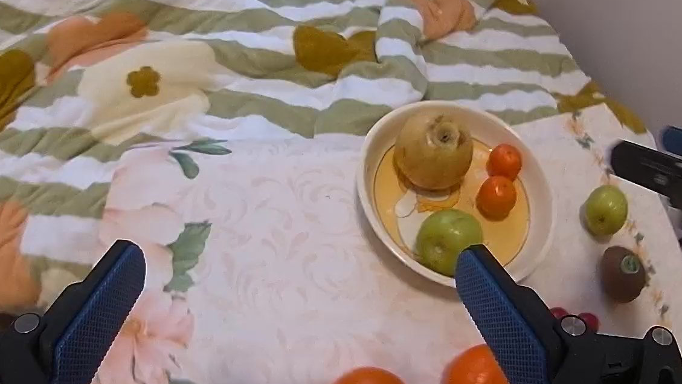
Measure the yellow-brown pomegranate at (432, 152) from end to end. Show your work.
True size: about 7.3 cm
Opposite edges: (432, 111), (432, 193)
Size in pixels = 193 - 111 = 82 px
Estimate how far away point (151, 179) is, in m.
0.338
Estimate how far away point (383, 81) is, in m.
0.625
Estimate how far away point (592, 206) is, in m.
0.294
